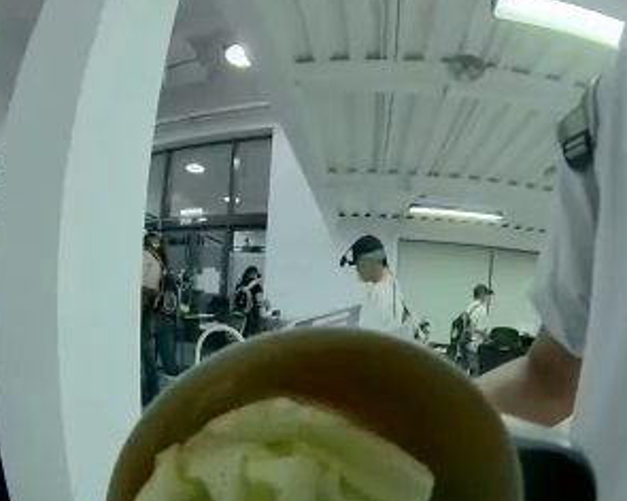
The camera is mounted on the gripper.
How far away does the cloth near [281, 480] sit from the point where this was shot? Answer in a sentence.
I'd say 0.06 meters.
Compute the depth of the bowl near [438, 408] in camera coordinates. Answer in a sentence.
The camera is 0.07 meters from the bowl near [438, 408].
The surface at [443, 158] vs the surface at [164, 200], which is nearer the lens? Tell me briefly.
The surface at [443, 158], it seems.
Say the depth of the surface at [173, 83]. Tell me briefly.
Somewhere near 5.37 meters.
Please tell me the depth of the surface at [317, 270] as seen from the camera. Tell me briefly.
Looks like 5.17 meters.
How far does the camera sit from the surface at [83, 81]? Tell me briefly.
Approximately 0.46 meters.
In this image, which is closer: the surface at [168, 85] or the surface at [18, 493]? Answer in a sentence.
I'd say the surface at [18, 493].
